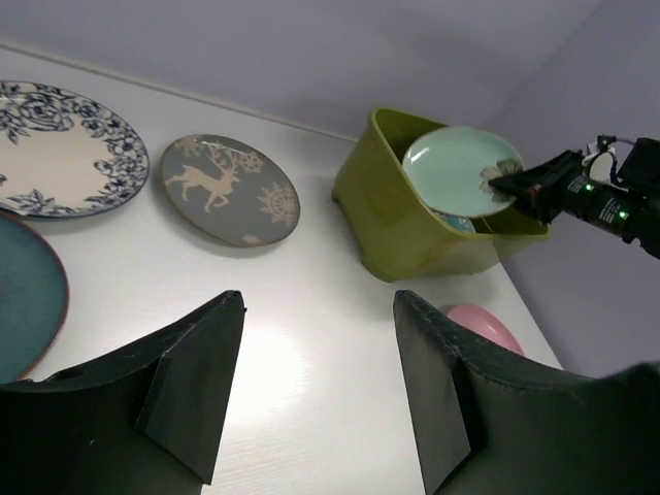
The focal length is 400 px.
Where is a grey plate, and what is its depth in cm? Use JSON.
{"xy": [223, 185], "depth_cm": 59.4}
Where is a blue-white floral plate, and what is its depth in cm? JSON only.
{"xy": [74, 160], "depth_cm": 48.6}
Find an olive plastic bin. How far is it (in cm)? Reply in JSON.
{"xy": [406, 242], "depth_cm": 59.3}
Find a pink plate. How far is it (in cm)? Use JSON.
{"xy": [472, 317], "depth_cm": 71.3}
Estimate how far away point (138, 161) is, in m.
0.525
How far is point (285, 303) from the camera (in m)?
0.539
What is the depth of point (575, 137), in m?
0.826
